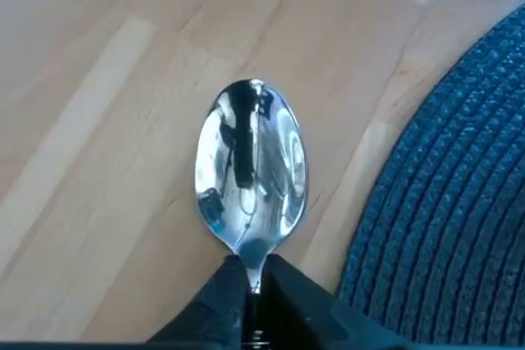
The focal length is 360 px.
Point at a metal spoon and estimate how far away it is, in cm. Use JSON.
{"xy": [250, 163], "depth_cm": 10.1}
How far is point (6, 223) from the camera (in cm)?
10.7
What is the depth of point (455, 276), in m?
0.10
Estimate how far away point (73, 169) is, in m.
0.11
